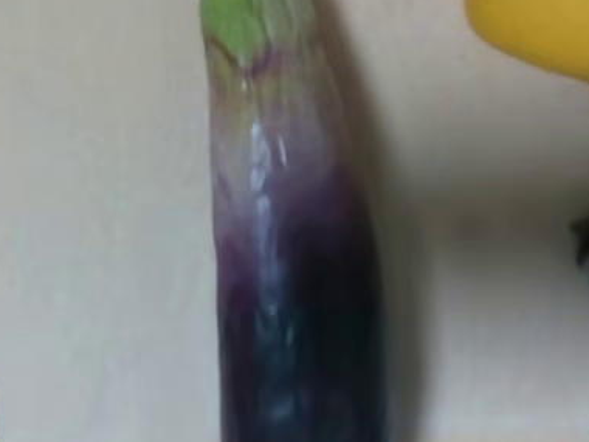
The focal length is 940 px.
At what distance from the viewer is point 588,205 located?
198 mm

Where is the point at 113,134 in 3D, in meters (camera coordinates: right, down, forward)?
(-0.038, -0.018, 0.195)

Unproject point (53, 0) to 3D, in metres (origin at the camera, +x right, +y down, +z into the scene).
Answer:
(-0.049, -0.045, 0.189)

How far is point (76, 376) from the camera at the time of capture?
205 millimetres

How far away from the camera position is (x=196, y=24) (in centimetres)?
19.0

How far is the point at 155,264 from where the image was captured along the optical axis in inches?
7.90

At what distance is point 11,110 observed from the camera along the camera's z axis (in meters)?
0.19

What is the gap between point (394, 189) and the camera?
198 mm

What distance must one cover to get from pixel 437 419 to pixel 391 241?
4.1cm

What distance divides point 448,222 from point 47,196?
0.279 feet

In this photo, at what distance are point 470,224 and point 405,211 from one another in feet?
0.04

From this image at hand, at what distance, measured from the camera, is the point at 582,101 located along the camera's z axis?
19.4cm

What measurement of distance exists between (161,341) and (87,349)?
0.64 inches

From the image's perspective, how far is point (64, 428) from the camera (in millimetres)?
207
